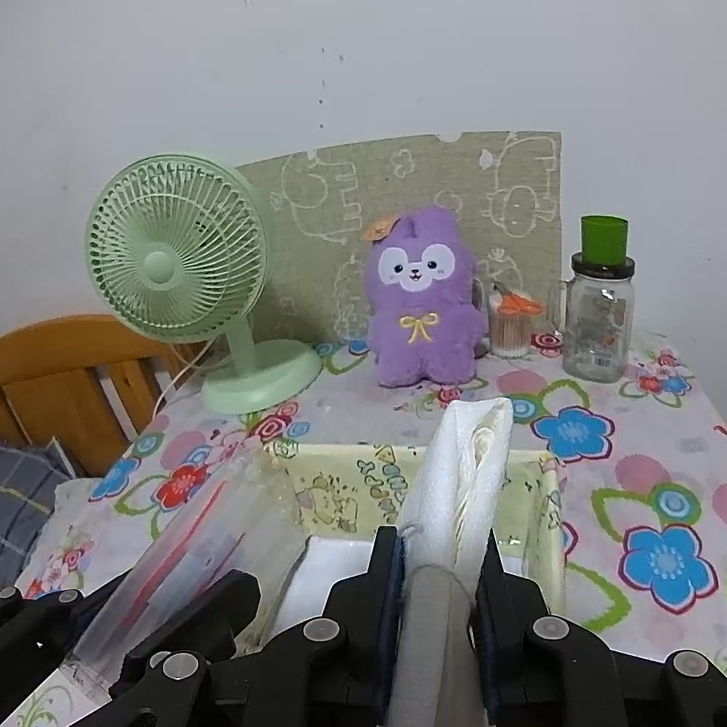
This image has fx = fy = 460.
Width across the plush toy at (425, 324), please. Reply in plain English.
The true width of the plush toy at (425, 324) is 12.6 cm.

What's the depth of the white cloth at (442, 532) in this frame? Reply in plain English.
Seen from the camera, the white cloth at (442, 532) lies at a depth of 9.1 cm.

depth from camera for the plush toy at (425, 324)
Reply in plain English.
Seen from the camera, the plush toy at (425, 324) lies at a depth of 51.0 cm.

